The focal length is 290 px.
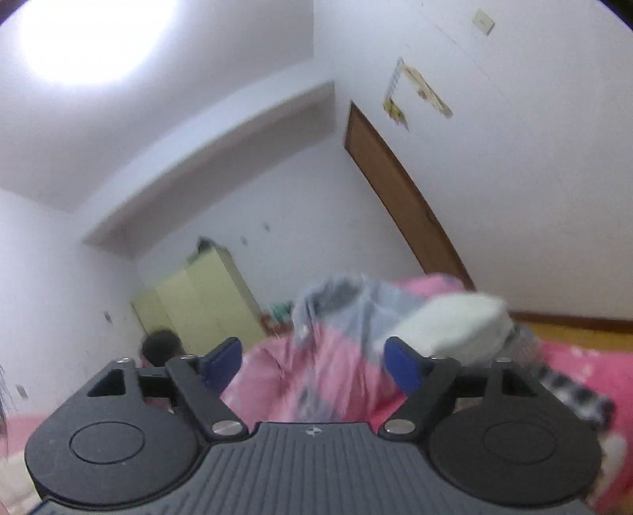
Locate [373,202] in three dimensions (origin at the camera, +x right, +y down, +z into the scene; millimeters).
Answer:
(660, -729, 3154)

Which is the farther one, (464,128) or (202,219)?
(202,219)

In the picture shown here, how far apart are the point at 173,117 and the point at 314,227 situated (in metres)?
1.846

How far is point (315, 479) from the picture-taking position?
0.136ft

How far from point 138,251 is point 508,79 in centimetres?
371.0

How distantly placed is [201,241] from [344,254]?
4.863 feet

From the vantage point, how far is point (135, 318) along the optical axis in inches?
98.86

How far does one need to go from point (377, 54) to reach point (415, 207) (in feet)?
4.263

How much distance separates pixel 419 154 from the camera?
187.6 cm

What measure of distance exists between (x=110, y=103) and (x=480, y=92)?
246.2 cm

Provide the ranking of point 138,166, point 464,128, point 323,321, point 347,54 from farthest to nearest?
1. point 138,166
2. point 347,54
3. point 464,128
4. point 323,321

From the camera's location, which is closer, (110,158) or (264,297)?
(110,158)

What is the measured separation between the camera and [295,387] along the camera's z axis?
85.4 cm

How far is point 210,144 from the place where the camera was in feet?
7.628

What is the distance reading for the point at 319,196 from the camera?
10.386 ft

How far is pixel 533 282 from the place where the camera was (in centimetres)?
134.6

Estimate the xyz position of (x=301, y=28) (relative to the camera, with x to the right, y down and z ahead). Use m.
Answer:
(-0.108, -2.049, 1.890)

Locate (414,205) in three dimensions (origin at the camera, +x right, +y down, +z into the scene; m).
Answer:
(0.854, -0.536, 2.358)

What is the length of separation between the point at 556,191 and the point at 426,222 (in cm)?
141.7

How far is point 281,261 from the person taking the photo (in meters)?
3.118

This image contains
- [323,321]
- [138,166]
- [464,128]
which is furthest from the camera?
[138,166]

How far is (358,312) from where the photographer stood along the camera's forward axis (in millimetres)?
936

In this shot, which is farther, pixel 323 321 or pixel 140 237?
pixel 140 237
